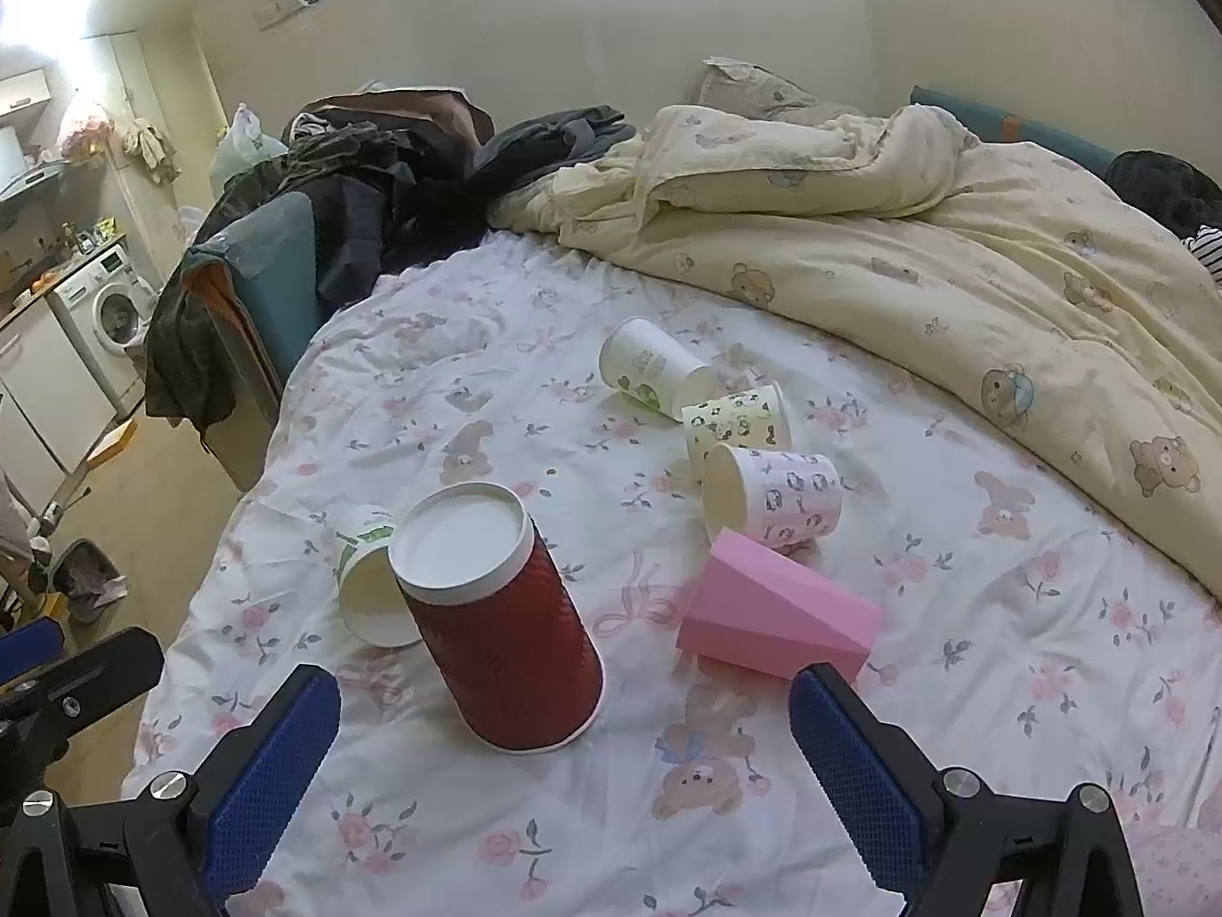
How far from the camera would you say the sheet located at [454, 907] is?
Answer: About 205 millimetres
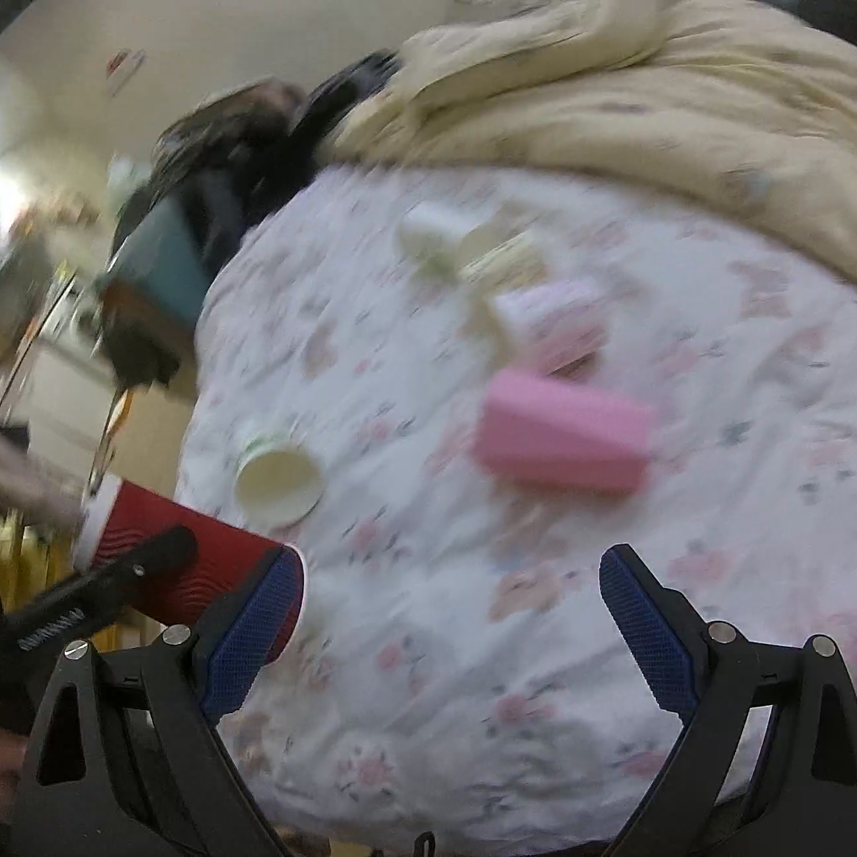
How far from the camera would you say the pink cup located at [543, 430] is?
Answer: About 214 millimetres
